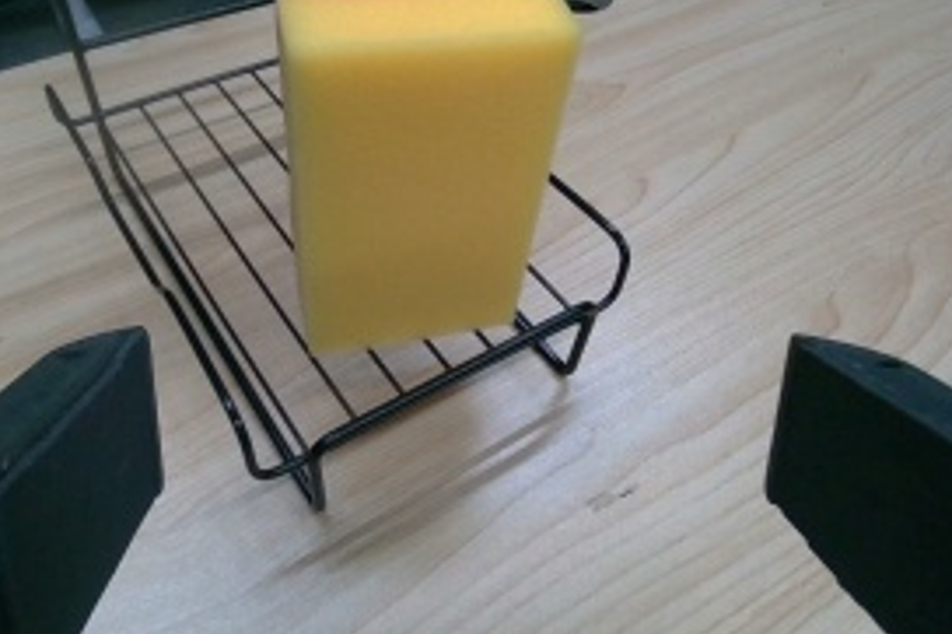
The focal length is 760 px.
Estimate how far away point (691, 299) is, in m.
0.315
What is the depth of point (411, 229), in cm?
21.2
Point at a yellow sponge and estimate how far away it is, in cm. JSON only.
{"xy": [428, 54], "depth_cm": 17.3}
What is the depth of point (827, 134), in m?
0.388
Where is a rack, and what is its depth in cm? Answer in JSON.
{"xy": [180, 148], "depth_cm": 36.1}
